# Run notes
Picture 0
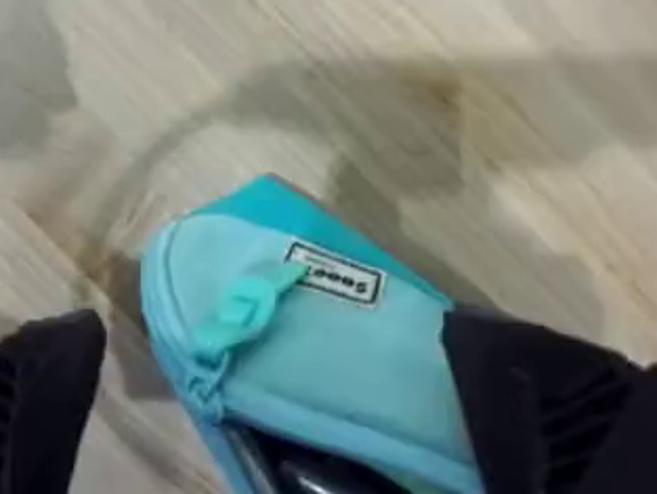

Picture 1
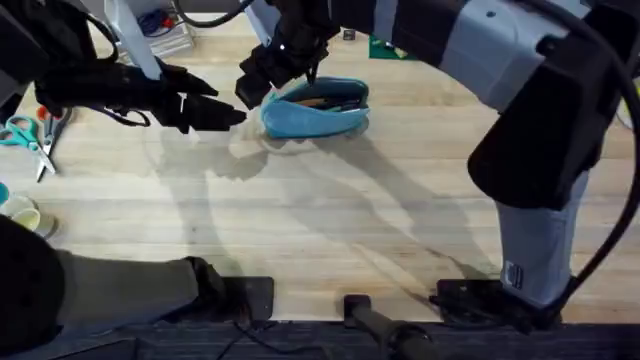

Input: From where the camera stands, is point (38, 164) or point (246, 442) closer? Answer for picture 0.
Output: I'd say point (246, 442).
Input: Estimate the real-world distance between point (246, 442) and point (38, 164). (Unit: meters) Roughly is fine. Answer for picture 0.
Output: Straight line: 0.15 metres.
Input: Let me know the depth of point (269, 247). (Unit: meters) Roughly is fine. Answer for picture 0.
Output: It's about 0.25 metres away.
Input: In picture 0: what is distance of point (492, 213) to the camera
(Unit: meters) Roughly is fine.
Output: Roughly 0.29 metres.
